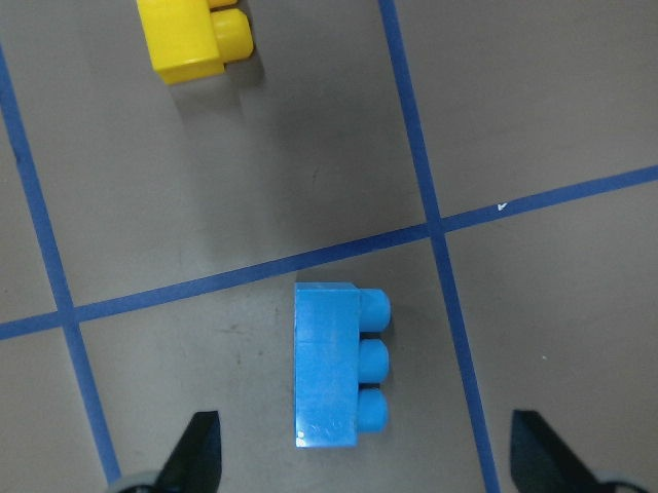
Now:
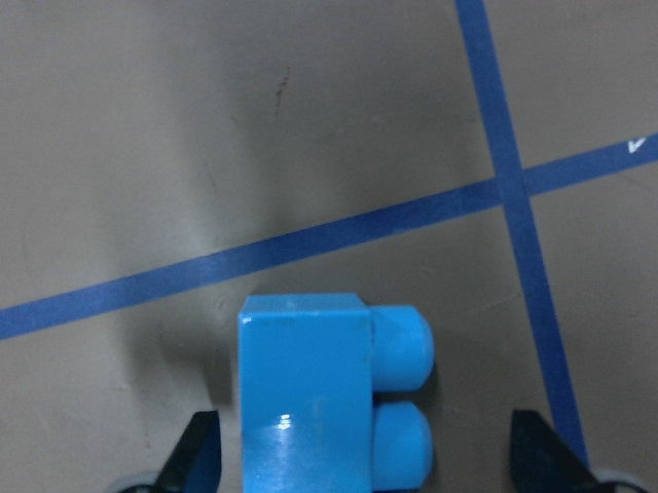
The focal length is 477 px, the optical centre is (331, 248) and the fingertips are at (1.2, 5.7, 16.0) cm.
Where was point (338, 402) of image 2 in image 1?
[343, 335]
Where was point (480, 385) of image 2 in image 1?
[417, 333]
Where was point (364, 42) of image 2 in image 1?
[358, 150]
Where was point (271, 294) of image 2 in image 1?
[308, 282]
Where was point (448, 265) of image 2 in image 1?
[401, 268]
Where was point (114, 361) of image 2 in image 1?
[226, 315]
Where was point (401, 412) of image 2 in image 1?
[374, 343]
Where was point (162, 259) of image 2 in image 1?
[251, 262]
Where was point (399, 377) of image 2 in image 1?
[372, 324]
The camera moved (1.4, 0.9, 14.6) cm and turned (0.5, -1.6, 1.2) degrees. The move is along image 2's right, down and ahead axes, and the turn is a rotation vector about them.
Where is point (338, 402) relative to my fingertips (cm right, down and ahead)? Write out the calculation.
Match in image 1: (343, 335)
Lens distortion: small
Without the rotation = (343, 335) rotated by (-0.5, 1.6, -1.2) degrees = (358, 339)
Parallax in y = 339 - 402 = -63 px
Pixels from centre = 339 - 248 = 91 px
Depth = (focal length * move down - pixels from centre * move ahead) / parallax = (477 * 0.9 - 91 * 14.6) / (-63) = (429.3 - 1328.6) / (-63) = -899.3 / (-63) = 14.3 cm
Right of the camera = (x - centre x) * depth / focal length = (338 - 331) * 14.3 / 477 = 0.2 cm
Down from the camera = (y - centre y) * depth / focal length = (402 - 248) * 14.3 / 477 = 4.6 cm
From the fingertips = (right, down, depth) - fingertips = (0.2, 4.6, 14.3) - (1.2, 5.7, 16.0) = (-1.0, -1.1, -1.7) cm
Is that point where the fingertips would close? maybe
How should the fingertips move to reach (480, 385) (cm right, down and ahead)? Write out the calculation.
Match in image 1: (417, 333)
Lens distortion: small
Without the rotation = (417, 333) rotated by (-0.5, 1.6, -1.2) degrees = (433, 336)
Parallax in y = 336 - 385 = -49 px
Pixels from centre = 336 - 248 = 88 px
Depth = (focal length * move down - pixels from centre * move ahead) / parallax = (477 * 0.9 - 88 * 14.6) / (-49) = (429.3 - 1284.8) / (-49) = -855.5 / (-49) = 17.5 cm
Right of the camera = (x - centre x) * depth / focal length = (480 - 331) * 17.5 / 477 = 5.5 cm
Down from the camera = (y - centre y) * depth / focal length = (385 - 248) * 17.5 / 477 = 5.0 cm
From the fingertips = (right, down, depth) - fingertips = (5.5, 5.0, 17.5) - (1.2, 5.7, 16.0) = (4.3, -0.7, 1.5) cm
Is that point where the fingertips would close? maybe
